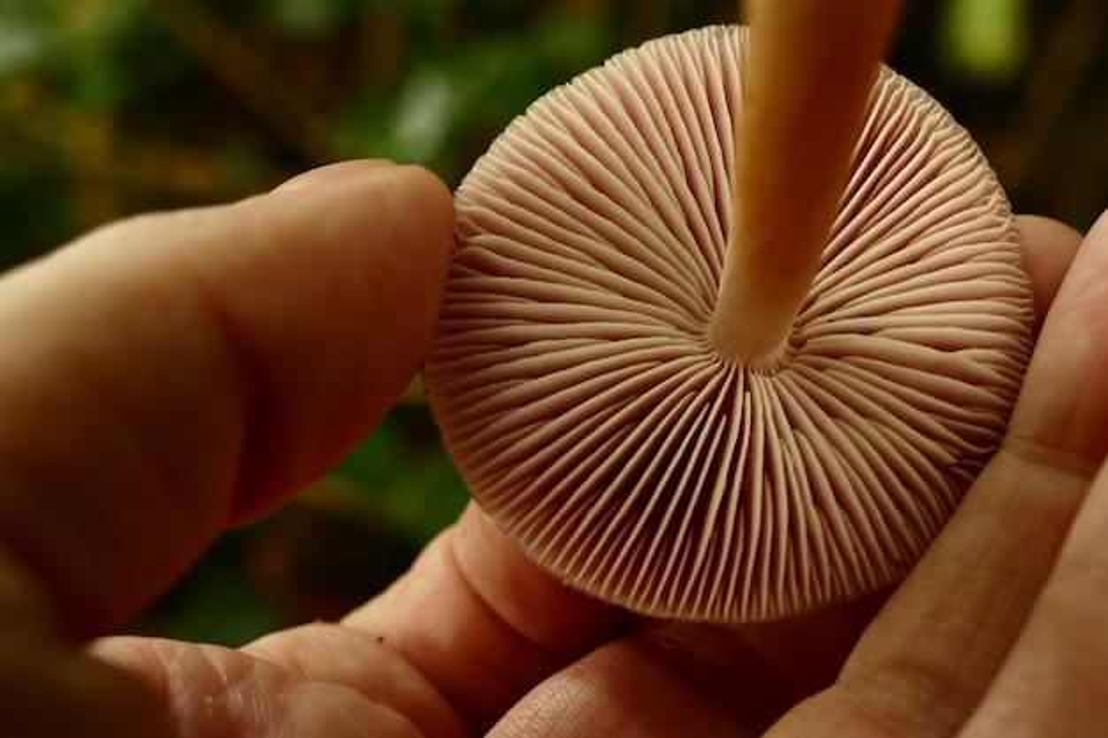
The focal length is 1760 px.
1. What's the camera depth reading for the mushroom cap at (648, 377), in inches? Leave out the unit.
5.8
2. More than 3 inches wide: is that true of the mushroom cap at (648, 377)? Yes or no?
no
